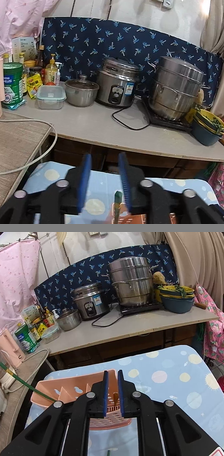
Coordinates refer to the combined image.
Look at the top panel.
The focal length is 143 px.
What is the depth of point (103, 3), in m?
0.827
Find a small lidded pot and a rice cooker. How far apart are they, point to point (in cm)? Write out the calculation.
Small lidded pot: at (80, 91), depth ≈ 70.9 cm
Rice cooker: at (117, 82), depth ≈ 73.9 cm
Difference across the image ≈ 19.5 cm
Depth difference = 73.9 − 70.9 = 3.0 cm
Straight-line distance = √(difference across the image² + depth difference²) = √(19.5² + 3.0²) = 19.7 cm
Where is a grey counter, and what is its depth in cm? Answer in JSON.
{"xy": [104, 128], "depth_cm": 62.5}
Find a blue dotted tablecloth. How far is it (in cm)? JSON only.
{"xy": [94, 205], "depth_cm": 33.8}
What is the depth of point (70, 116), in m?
0.655
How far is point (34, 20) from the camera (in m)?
0.691
